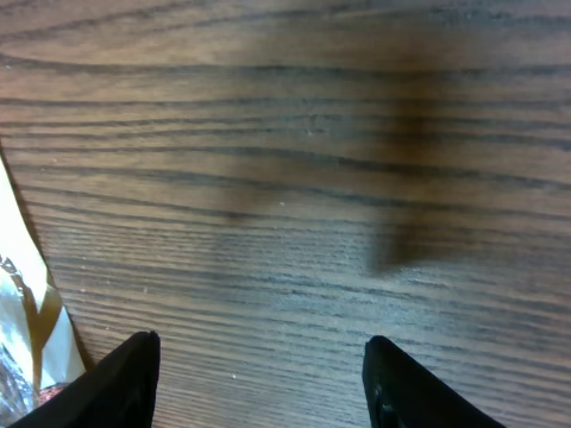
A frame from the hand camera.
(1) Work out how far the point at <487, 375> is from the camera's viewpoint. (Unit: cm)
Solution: 11.9 centimeters
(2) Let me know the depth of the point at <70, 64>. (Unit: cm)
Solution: 10.9 centimeters
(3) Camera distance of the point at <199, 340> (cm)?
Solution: 13.9 centimeters
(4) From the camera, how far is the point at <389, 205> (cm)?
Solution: 10.5 centimeters
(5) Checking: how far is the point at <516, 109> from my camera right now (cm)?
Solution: 9.1 centimeters
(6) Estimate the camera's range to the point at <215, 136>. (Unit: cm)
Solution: 10.8 centimeters
